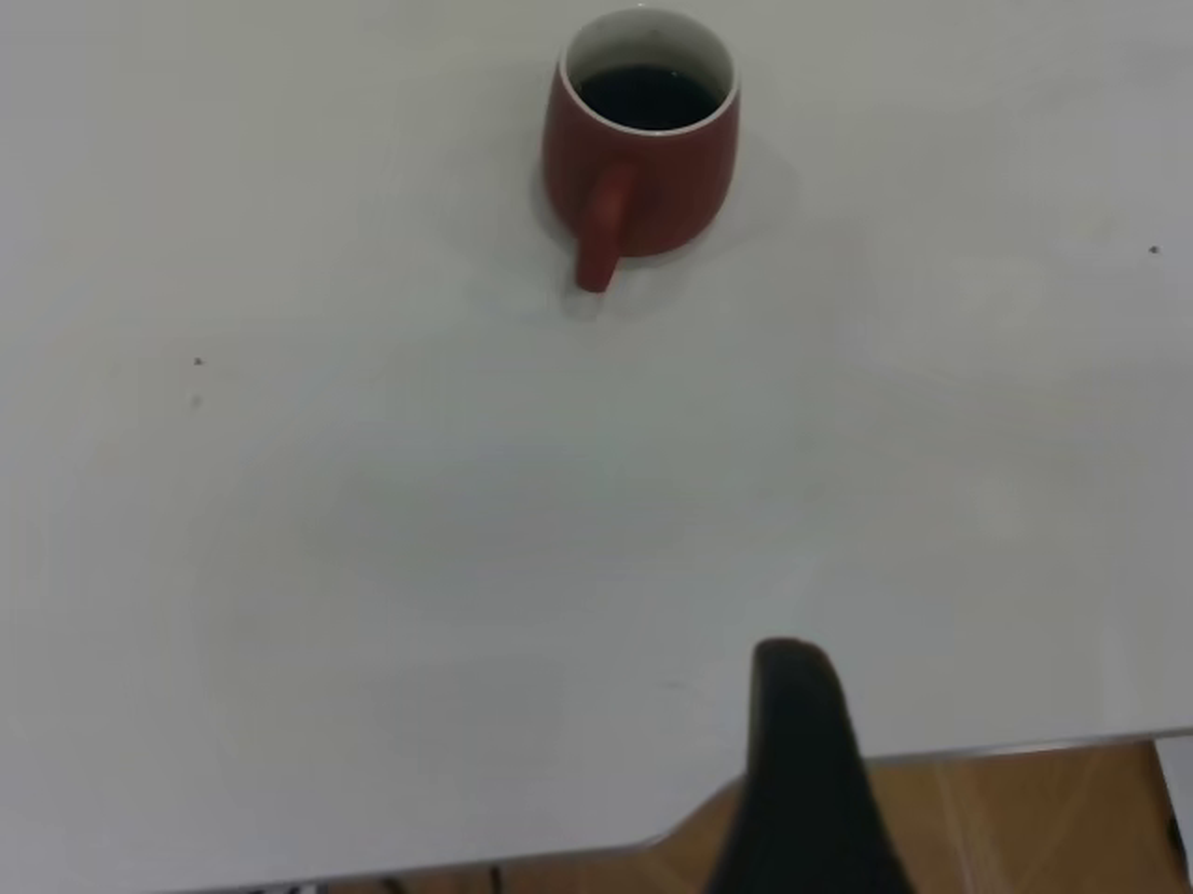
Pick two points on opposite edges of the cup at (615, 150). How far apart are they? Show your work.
Real span ≈ 9.5 cm
Opposite edges: (541, 150), (737, 150)
Apparent span = 737 − 541 = 196 px
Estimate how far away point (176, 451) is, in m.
0.514
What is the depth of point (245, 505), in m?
0.503
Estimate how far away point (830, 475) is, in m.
0.520
